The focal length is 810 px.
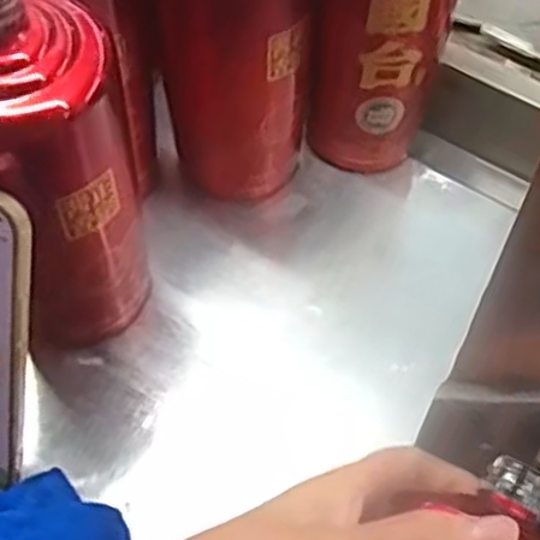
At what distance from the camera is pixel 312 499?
0.956 ft

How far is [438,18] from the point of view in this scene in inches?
17.03

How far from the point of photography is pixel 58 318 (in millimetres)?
426

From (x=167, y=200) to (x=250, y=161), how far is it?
0.076 m

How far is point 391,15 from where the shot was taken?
1.357ft

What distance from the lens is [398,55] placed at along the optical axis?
43.7cm

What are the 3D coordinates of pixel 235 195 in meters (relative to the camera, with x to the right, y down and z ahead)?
(-0.020, -0.045, 0.498)

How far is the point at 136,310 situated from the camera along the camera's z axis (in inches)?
18.22

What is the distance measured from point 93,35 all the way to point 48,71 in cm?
2.5

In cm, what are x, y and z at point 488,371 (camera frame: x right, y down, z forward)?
(8.5, 3.9, 30.7)

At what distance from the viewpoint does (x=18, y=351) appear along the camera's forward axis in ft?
1.163

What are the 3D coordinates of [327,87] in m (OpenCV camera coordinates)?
(0.035, -0.107, 0.483)

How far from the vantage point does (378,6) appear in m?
0.410

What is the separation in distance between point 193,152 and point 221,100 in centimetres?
4.9

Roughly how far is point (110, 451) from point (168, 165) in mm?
184

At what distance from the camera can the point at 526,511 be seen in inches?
11.57
